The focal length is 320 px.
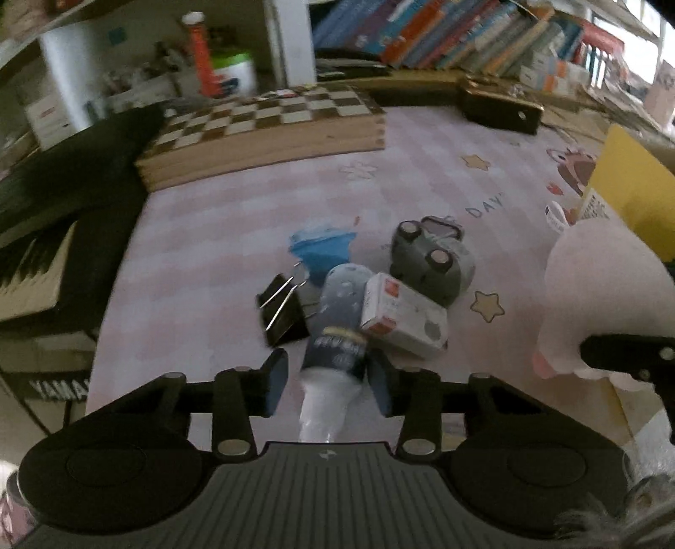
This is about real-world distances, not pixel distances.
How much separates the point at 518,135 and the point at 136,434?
51.5 cm

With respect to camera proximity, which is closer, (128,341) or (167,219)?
(128,341)

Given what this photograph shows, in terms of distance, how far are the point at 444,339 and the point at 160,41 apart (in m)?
0.727

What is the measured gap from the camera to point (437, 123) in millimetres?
385

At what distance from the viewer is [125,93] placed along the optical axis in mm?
427

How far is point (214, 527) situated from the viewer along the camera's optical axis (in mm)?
38

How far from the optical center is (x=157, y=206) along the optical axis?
30.6 cm

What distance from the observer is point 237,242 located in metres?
0.256

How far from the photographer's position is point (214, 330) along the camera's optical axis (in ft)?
0.668

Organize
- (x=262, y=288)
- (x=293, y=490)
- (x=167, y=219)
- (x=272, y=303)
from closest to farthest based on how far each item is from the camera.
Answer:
(x=293, y=490), (x=272, y=303), (x=262, y=288), (x=167, y=219)

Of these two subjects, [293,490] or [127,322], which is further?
[127,322]

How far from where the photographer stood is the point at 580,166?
31.9cm

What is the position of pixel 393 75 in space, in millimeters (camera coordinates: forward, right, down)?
(429, 111, -337)

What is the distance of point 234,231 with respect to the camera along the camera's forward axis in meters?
0.265

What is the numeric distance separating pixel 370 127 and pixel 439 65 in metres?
0.309

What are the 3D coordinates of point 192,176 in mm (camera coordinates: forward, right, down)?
(321, -151, -119)

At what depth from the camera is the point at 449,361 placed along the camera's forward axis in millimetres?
177

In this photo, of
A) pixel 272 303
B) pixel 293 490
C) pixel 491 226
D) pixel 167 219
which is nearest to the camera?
pixel 293 490

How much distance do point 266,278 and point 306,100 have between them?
0.810 feet

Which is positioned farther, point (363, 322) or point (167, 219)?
point (167, 219)

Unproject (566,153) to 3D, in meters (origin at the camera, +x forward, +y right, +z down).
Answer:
(0.342, 0.362, -0.193)

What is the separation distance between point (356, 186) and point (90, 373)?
74.9cm

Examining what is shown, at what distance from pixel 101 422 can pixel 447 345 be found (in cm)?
17.7
